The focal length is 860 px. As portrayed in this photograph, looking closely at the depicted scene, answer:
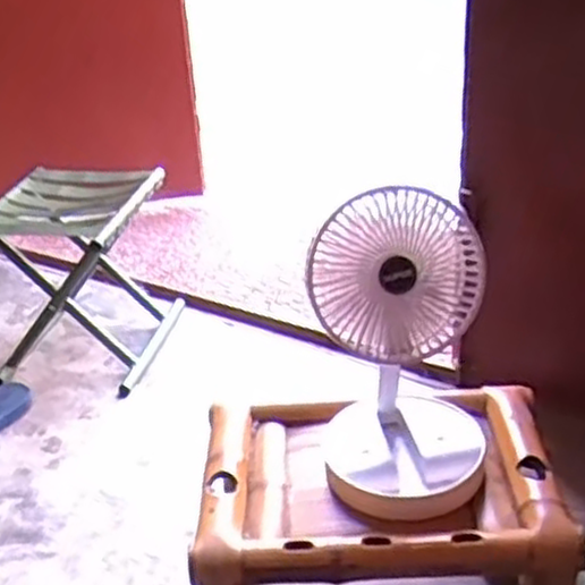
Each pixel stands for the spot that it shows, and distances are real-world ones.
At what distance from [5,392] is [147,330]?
0.984ft

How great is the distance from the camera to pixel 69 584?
1.104 metres

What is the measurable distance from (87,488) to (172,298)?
0.552 metres

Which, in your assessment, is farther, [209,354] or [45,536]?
[209,354]

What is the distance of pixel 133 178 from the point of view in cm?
155.9

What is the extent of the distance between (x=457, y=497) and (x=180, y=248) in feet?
4.310

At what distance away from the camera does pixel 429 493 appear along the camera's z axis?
84.3 centimetres

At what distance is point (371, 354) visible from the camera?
81.4 cm

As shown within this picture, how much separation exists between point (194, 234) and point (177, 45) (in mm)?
451

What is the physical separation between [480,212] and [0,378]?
2.919ft

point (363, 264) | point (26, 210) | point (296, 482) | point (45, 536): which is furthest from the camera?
point (26, 210)

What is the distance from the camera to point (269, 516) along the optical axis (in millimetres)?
865

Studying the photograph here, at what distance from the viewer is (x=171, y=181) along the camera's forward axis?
2.202 m

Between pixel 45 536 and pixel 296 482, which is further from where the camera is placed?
pixel 45 536

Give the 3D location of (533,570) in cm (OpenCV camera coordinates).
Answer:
(22.1, 25.7, 80.1)

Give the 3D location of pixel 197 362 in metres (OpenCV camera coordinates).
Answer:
(-0.178, 0.131, 1.607)

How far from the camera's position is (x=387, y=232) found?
77.5 centimetres

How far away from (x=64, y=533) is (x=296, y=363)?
528 mm

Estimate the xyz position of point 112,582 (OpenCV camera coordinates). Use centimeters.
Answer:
(-23.5, 38.0, 110.6)

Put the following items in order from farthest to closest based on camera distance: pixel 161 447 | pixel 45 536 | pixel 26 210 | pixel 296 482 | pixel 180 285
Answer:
pixel 180 285 > pixel 26 210 > pixel 161 447 > pixel 45 536 > pixel 296 482

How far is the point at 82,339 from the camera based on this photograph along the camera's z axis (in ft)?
5.263

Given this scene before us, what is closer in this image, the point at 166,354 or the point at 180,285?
the point at 166,354

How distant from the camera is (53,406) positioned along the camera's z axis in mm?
1454
